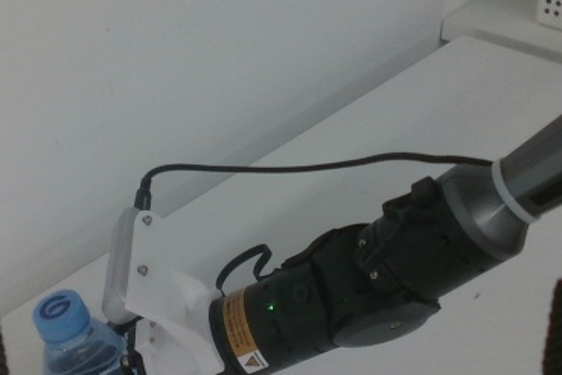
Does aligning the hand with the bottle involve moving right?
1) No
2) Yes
1
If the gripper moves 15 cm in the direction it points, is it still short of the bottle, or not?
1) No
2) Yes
2
